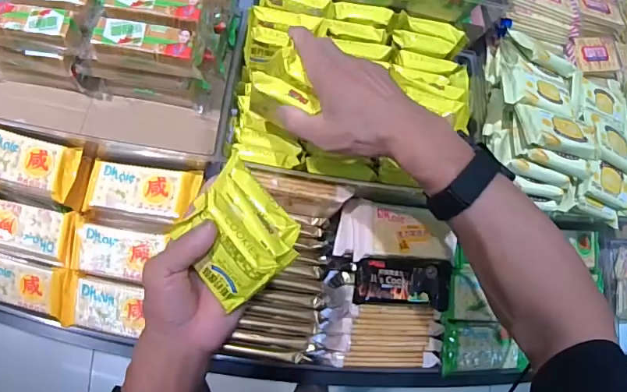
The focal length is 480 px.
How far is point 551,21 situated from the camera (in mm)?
534

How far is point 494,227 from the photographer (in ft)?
1.123

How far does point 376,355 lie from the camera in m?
0.537

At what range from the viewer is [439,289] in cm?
54.8

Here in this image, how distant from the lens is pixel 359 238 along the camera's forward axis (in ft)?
1.763

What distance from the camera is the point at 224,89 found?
0.513 meters

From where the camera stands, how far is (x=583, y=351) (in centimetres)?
28.9

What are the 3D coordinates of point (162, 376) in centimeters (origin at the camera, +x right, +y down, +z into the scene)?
(-11.3, 14.2, 34.0)

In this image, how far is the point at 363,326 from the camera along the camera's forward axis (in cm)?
54.3

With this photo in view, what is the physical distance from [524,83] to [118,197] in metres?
0.466

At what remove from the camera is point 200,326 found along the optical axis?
0.352 m

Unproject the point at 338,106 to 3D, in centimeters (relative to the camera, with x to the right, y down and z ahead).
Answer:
(2.0, -7.2, 38.4)

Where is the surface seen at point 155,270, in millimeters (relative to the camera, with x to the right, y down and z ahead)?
(-115, 57, 338)
